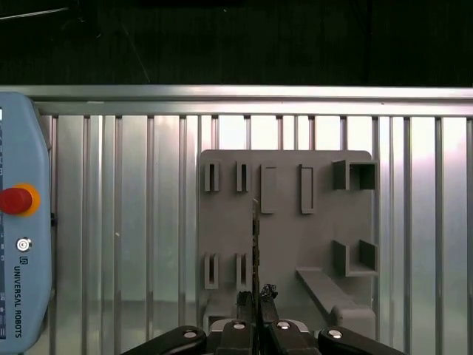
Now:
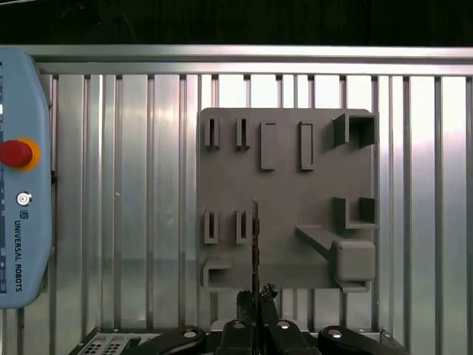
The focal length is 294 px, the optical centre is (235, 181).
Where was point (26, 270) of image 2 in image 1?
[25, 316]
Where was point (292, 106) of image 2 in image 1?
[292, 147]
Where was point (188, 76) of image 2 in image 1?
[188, 117]
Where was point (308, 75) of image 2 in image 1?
[308, 115]
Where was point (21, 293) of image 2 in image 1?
[20, 339]
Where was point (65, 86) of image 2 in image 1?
[64, 126]
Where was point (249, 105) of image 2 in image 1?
[249, 146]
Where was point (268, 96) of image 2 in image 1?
[268, 136]
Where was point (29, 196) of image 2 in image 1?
[28, 241]
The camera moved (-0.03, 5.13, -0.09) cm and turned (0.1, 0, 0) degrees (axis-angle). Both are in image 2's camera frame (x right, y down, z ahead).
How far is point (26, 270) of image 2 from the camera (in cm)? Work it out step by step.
In image 1: (25, 316)
Lens distortion: small
Corrected for the turn = (25, 316) rotated by (-0.1, 0, 0) degrees = (25, 317)
Disparity in y = 317 - 270 = 47 px
Pixels from centre = 317 - 181 = 136 px
Depth = (focal length * move down - pixels from centre * move ahead) / disparity = (294 * 5.13 - 136 * (-0.09)) / 47 = (1508.22 - (-12.24)) / 47 = 1520.46 / 47 = 32.4 cm
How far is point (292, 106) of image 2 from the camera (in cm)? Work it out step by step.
In image 1: (292, 147)
Lens distortion: small
Corrected for the turn = (292, 147) rotated by (-0.1, 0, 0) degrees = (292, 148)
Disparity in y = 148 - 106 = 42 px
Pixels from centre = 148 - 181 = -33 px
Depth = (focal length * move down - pixels from centre * move ahead) / disparity = (294 * 5.13 - (-33) * (-0.09)) / 42 = (1508.22 - 2.97) / 42 = 1505.25 / 42 = 35.8 cm
